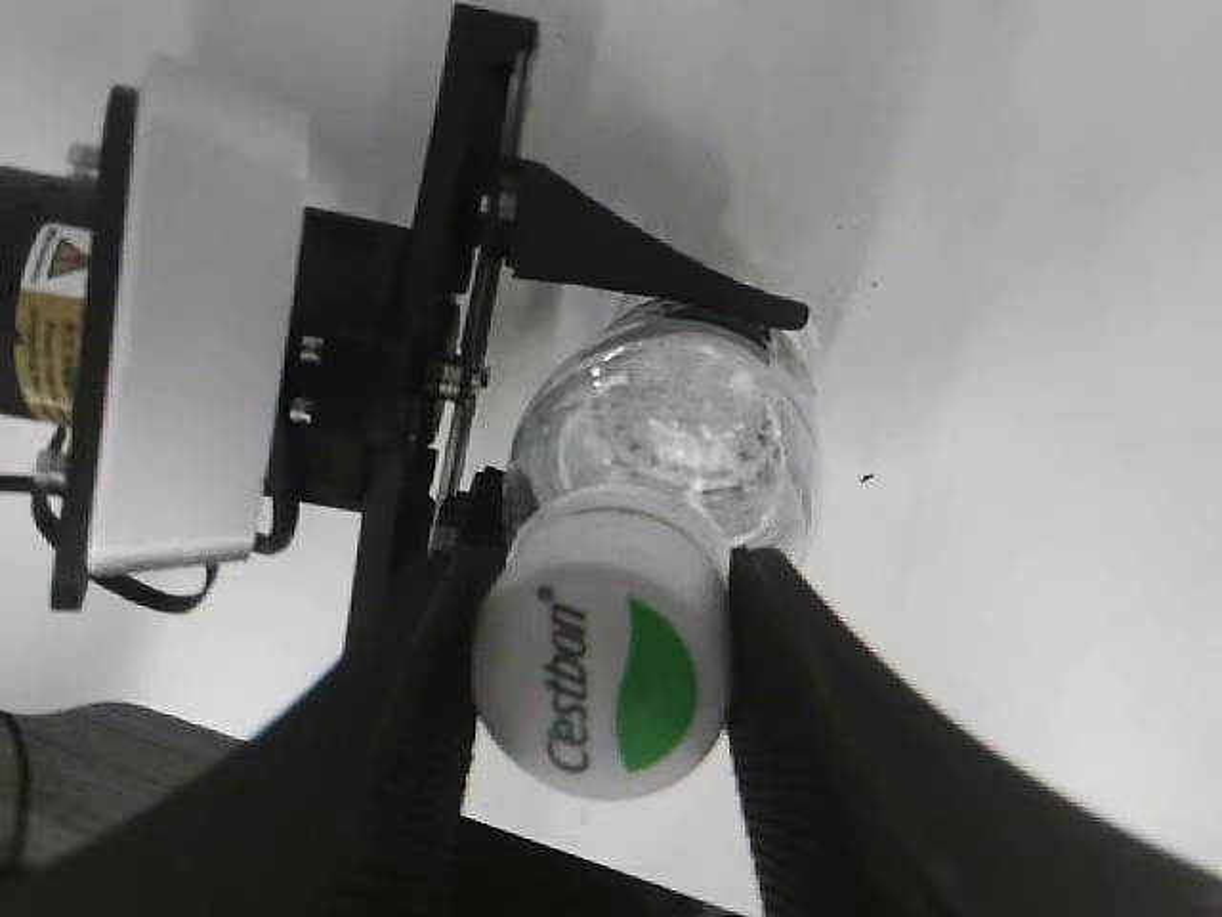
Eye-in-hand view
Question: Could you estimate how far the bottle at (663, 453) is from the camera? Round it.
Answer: 16 cm.

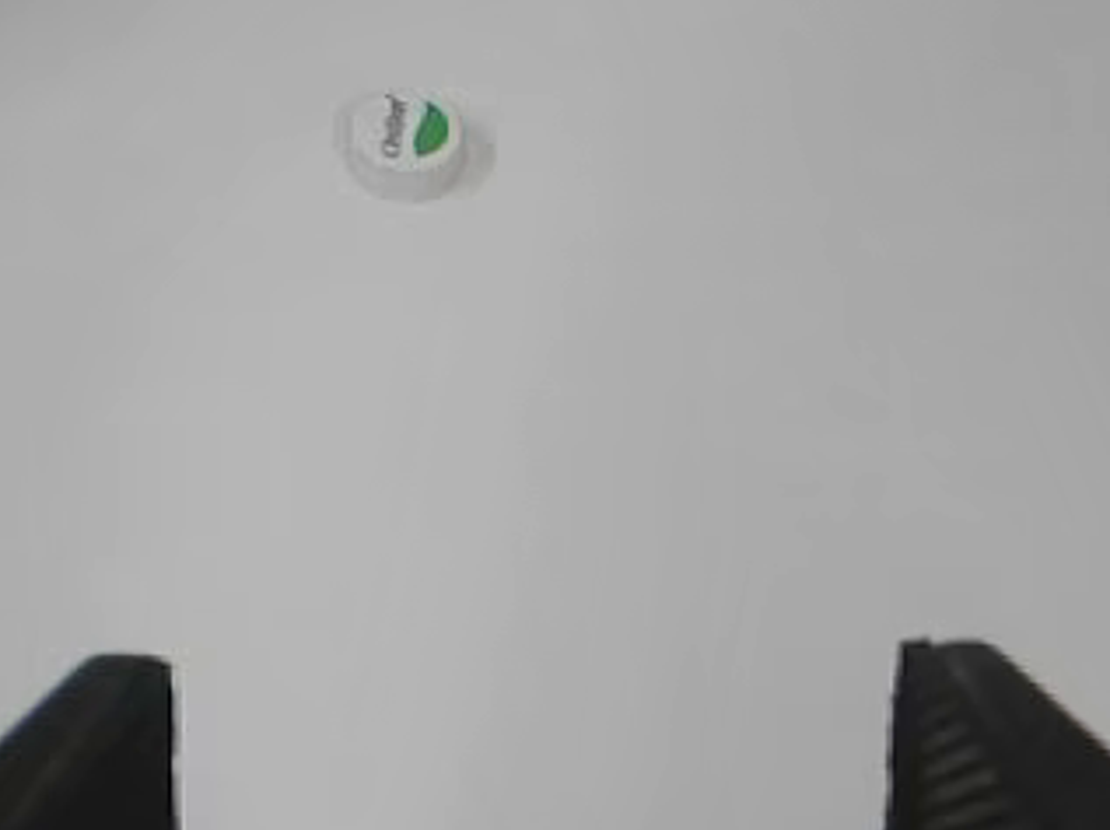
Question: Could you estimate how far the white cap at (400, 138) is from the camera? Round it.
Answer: 45 cm.

